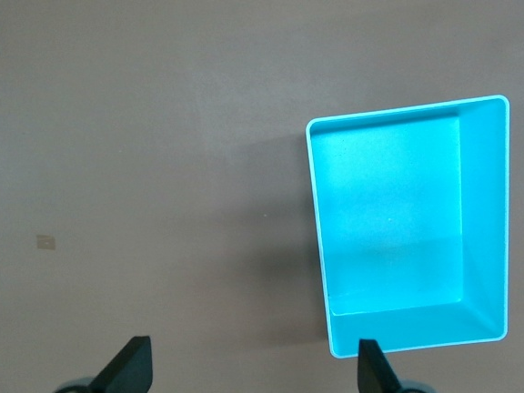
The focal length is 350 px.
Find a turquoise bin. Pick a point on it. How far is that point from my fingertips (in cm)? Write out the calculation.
Where the fingertips would meet: at (258, 348), depth ≈ 16.4 cm
Turquoise bin: at (488, 209), depth ≈ 46.8 cm
Ahead = object depth - fingertip depth = 46.8 - 16.4 = 30.4 cm
Right of the fingertips ≈ 28.8 cm
Down from the fingertips ≈ -7.3 cm
Total distance = √(ahead² + right² + down²) = √(30.4² + 28.8² + (-7.3)²) = 42.5 cm
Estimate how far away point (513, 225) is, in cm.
54.0
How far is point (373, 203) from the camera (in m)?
0.535
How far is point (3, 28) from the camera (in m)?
0.493
